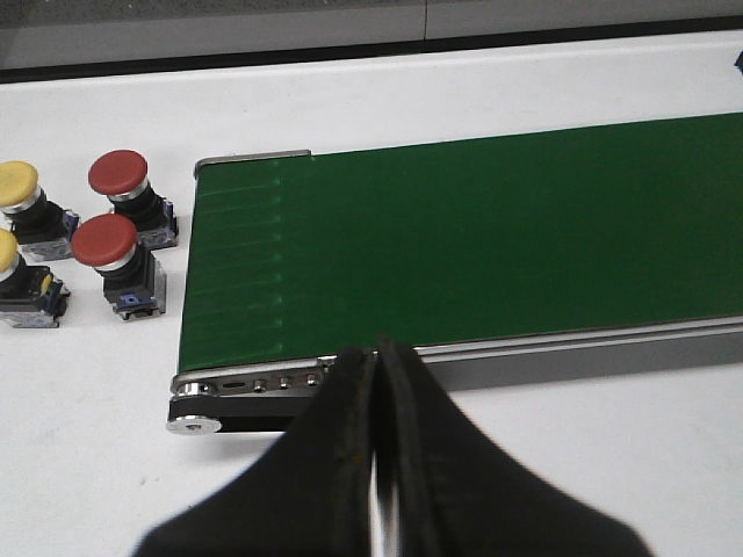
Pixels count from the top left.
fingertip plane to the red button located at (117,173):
277 mm.
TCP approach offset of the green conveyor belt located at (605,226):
234 mm.
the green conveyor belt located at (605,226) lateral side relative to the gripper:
Right.
